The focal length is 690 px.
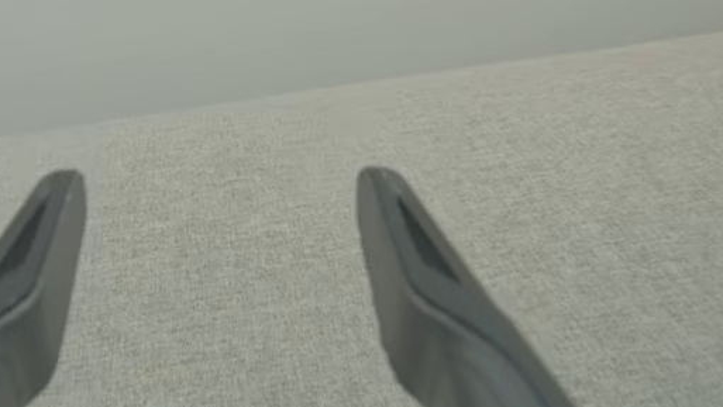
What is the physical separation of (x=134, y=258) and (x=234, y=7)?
377mm

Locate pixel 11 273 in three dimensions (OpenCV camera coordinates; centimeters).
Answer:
(-4.1, 0.9, 7.7)

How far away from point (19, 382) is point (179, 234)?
0.213m

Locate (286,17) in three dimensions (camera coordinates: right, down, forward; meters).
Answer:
(-0.064, -0.168, 0.609)

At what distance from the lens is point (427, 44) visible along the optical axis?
0.660 m

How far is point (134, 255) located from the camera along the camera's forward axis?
0.273 m

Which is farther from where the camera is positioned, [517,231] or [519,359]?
[517,231]

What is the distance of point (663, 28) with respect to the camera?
70.5 centimetres

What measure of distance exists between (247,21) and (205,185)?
32.9cm

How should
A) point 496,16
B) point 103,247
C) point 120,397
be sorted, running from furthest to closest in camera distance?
point 496,16 > point 103,247 > point 120,397

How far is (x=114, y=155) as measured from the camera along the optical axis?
1.125ft

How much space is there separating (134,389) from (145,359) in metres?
0.012

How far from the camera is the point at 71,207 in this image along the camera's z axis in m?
0.092

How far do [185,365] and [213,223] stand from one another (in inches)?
2.97

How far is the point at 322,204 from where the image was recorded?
302 mm

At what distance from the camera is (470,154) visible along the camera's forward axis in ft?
1.102

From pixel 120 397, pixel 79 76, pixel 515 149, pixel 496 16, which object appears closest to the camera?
pixel 120 397

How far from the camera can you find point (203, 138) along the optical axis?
0.356m

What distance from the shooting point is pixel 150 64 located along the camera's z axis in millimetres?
606

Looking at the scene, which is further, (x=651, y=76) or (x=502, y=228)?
(x=651, y=76)

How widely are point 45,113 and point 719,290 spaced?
1.814 feet

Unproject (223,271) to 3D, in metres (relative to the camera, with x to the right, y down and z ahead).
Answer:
(-0.053, 0.026, 0.267)

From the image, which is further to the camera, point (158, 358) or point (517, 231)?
point (517, 231)
